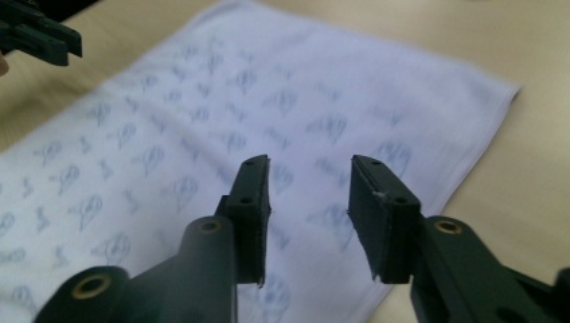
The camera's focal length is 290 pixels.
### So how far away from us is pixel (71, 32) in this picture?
about 11.6 inches

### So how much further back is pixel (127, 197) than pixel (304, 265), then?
about 2.6 inches

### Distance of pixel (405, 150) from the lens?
about 8.1 inches

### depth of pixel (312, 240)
about 7.2 inches

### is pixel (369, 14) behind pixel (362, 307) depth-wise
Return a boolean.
true

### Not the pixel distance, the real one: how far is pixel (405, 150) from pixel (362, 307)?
about 4.3 inches

